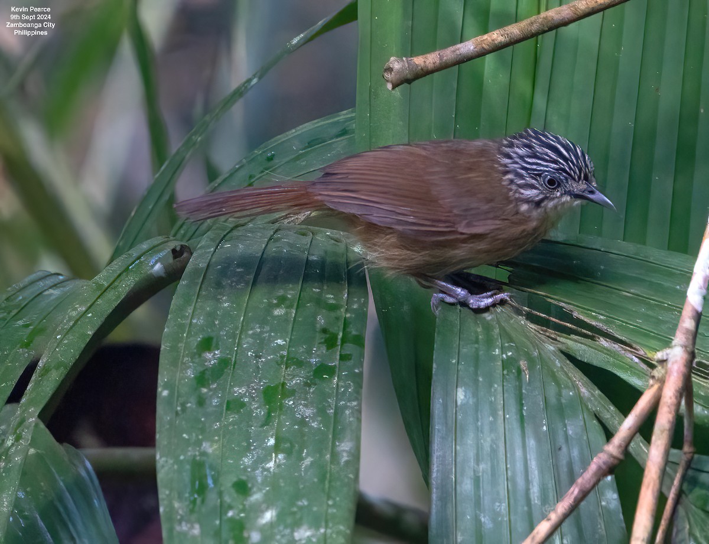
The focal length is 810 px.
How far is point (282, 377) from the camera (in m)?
0.203
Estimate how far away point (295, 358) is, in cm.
20.8
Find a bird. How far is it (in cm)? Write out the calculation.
Location: (435, 206)
Endpoints: (179, 213), (605, 199)
Span in pixels = sqrt((605 - 179)**2 + (213 - 199)**2) = 426 px
Physical span ~ 13.7 cm
Distance = focal length * physical span / span in pixels = 810 * 13.7 / 426 = 26.0 cm
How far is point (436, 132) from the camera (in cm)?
27.9
